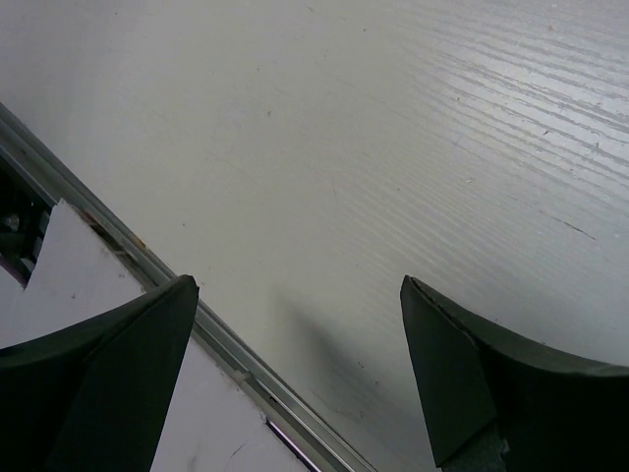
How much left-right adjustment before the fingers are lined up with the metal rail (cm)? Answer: left 29.1
